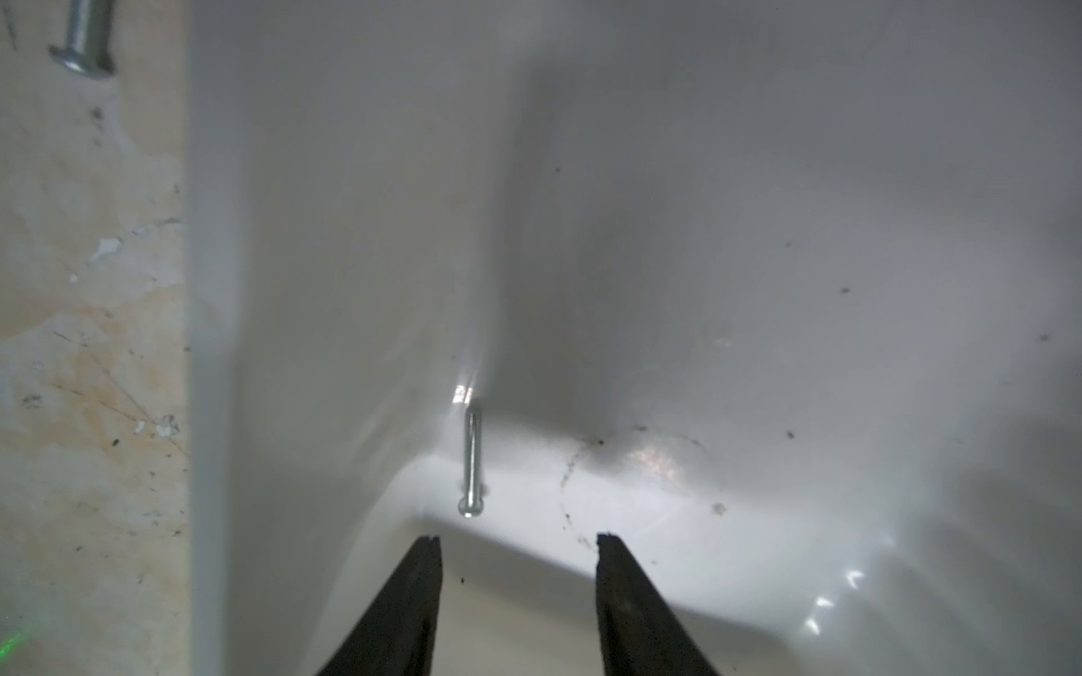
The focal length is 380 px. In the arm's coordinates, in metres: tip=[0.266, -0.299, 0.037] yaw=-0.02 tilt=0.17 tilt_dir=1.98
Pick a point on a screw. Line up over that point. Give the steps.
Screw: pixel (471, 505)
Going straight down, the gripper lands at: (533, 486)
Error right in the image ≈ -0.021 m
Error up in the image ≈ -0.008 m
Image right, in the arm's axes = (cos(yaw), sin(yaw)) = (cos(-0.02), sin(-0.02)) = (1.000, -0.020)
Image up, in the arm's axes = (-sin(yaw), cos(yaw)) = (0.020, 1.000)
Move = error right · image right + error up · image up = -0.021 · (1.000, -0.020) + (-0.008) · (0.020, 1.000) = (-0.021, -0.008) m
New position = tip + move = (0.266, -0.299) + (-0.021, -0.008) = (0.245, -0.307) m
Distance to move = √((-0.021)² + (-0.008)²) = 0.022 m
Lined up to begin with (within 0.02 m)? 0.022 ≥ 0.02, so no
